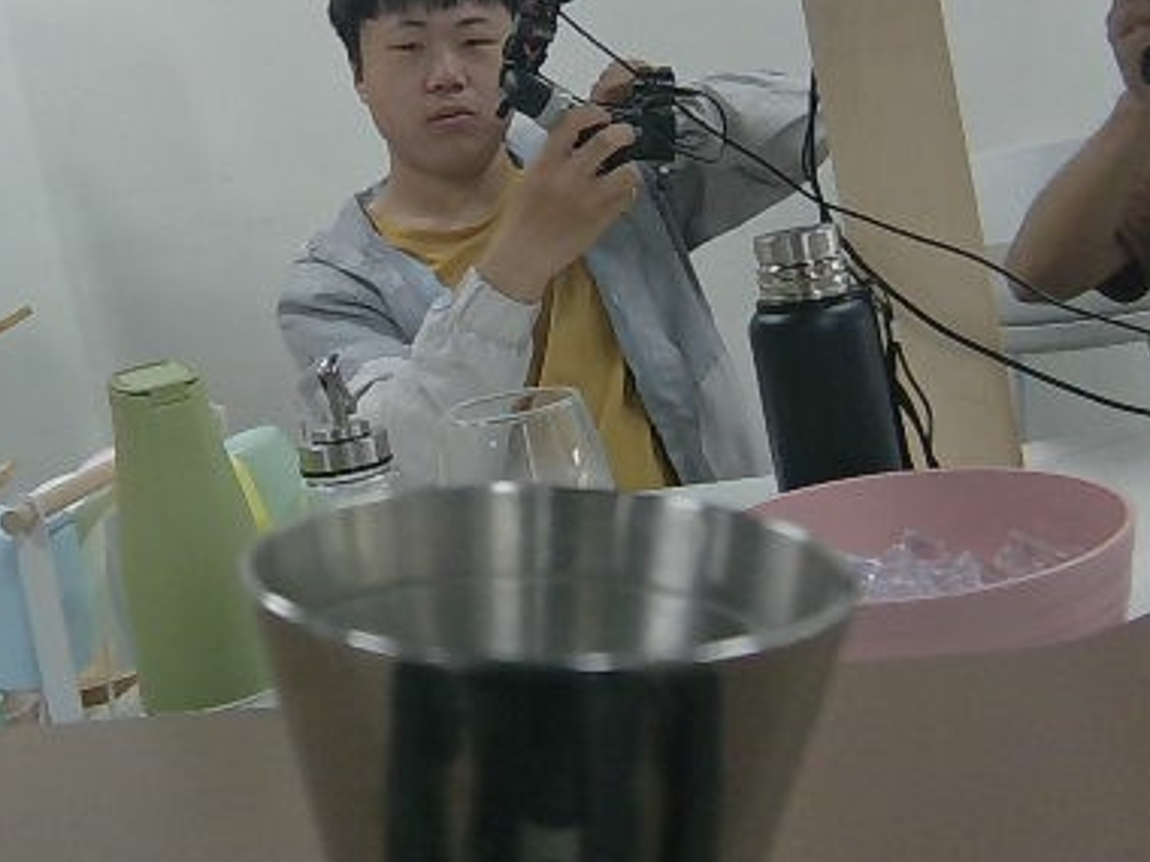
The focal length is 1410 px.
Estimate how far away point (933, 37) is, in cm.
100.8
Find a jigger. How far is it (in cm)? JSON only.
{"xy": [494, 760], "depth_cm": 20.6}
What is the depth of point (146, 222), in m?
2.640
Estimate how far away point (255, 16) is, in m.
2.541
